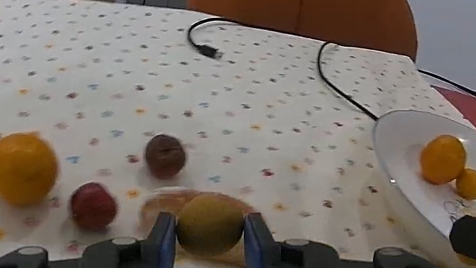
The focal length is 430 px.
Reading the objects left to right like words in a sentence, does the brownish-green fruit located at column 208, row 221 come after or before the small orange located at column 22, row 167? after
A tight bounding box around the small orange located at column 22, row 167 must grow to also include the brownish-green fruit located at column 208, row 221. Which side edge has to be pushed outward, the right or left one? right
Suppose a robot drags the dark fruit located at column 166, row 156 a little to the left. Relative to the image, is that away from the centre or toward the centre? away from the centre
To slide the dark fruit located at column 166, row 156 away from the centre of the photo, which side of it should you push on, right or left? right
